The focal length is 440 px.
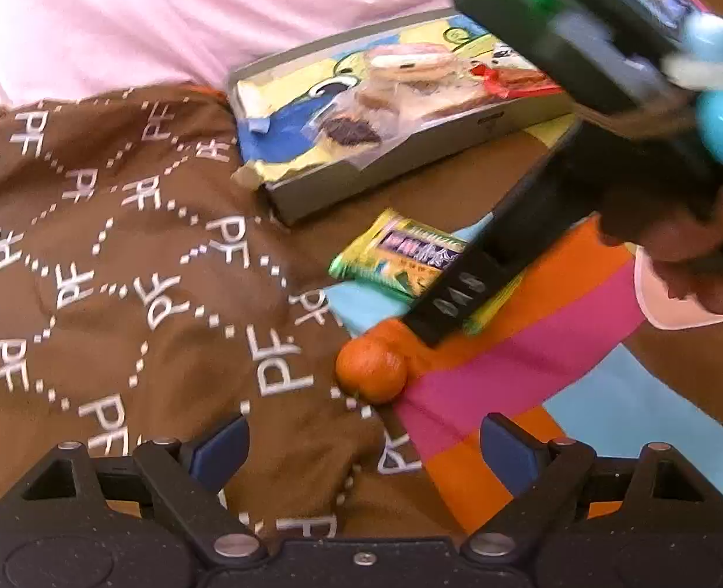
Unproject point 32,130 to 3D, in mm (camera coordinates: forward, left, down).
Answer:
(216, 219, -112)

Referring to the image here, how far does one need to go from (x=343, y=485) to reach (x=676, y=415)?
158 mm

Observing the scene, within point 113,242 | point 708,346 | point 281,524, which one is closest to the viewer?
point 281,524

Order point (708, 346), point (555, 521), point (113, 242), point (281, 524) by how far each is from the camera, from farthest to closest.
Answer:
point (113, 242) > point (708, 346) > point (281, 524) > point (555, 521)

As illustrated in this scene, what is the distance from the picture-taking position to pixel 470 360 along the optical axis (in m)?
0.214

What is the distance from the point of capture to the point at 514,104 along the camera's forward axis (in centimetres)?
28.1

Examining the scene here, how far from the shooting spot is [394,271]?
244 mm

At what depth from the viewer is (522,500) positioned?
69 mm

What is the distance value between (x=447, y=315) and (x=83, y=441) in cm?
17.9

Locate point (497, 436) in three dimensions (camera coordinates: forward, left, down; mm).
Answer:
(118, -40, 41)

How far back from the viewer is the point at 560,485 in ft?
0.243

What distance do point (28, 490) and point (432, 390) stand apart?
0.177 metres

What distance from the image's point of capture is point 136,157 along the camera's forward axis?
0.282 metres

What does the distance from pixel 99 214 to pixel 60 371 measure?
0.342 ft

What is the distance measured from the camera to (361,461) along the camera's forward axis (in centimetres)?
18.1

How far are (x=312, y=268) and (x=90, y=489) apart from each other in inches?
8.40

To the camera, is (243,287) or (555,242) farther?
(243,287)

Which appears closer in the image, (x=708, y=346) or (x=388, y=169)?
(x=708, y=346)

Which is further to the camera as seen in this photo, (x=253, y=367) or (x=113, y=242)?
(x=113, y=242)

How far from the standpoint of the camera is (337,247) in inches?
11.43

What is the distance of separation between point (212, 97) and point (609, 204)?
1.201 ft

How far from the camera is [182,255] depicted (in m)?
0.228

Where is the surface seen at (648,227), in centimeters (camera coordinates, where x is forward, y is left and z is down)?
(10.0, -7.8, -1.9)
